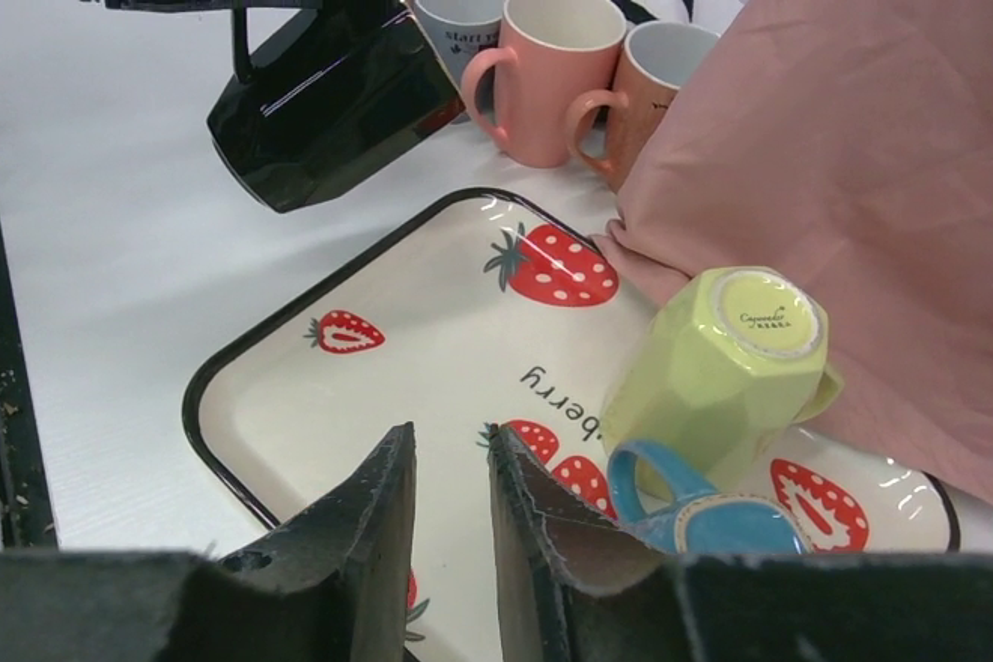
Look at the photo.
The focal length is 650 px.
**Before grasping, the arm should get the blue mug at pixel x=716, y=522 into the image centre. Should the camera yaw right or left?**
right

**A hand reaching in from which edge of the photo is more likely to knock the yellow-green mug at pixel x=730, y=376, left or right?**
right

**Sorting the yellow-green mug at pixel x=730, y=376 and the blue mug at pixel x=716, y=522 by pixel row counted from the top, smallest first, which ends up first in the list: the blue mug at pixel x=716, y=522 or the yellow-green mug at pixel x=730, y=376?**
the yellow-green mug

